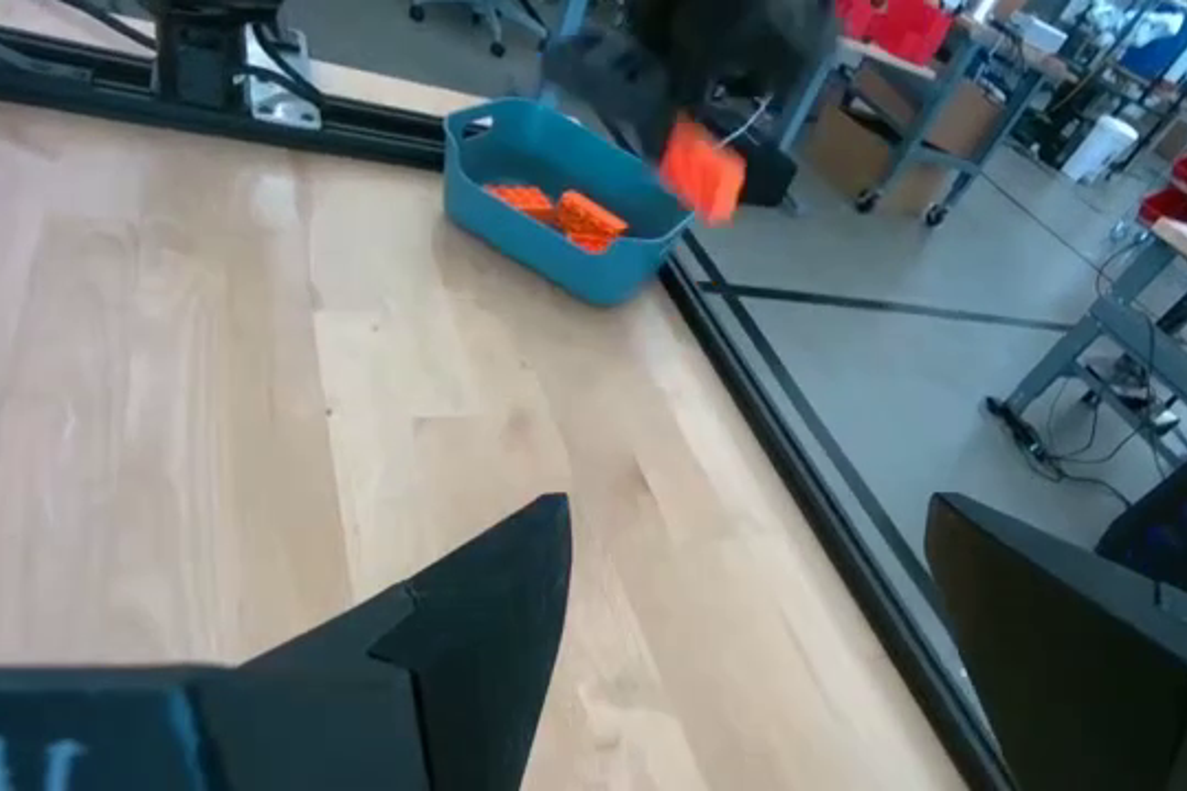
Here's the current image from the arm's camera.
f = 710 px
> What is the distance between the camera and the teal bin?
64.9 cm
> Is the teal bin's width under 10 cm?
nope
